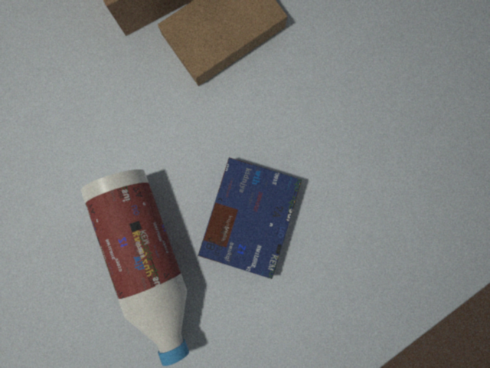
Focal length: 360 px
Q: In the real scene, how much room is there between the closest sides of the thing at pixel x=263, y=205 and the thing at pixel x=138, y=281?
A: About 0.9 inches
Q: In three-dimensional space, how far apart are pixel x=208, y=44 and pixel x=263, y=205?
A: About 7.7 inches
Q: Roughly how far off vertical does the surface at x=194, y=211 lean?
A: About 90 degrees
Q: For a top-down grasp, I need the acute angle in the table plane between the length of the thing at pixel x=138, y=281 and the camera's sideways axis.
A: About 69 degrees
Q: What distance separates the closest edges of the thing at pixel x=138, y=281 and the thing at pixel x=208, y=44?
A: About 4.7 inches
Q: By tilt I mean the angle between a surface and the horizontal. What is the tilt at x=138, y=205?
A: About 43 degrees
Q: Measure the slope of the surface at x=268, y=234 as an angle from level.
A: About 0 degrees
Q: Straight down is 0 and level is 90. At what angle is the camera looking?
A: About 4 degrees
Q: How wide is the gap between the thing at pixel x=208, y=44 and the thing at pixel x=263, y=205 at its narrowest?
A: About 3.8 inches
